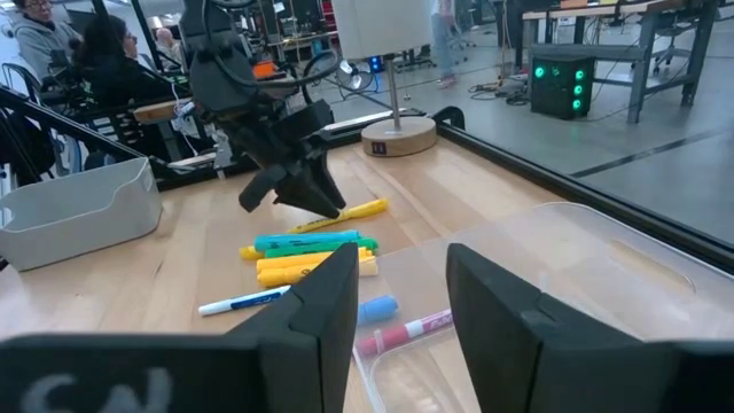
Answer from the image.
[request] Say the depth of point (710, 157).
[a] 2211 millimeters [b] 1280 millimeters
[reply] a
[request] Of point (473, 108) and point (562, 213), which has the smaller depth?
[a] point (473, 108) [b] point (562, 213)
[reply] b
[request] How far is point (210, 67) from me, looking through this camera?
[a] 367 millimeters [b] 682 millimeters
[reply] a
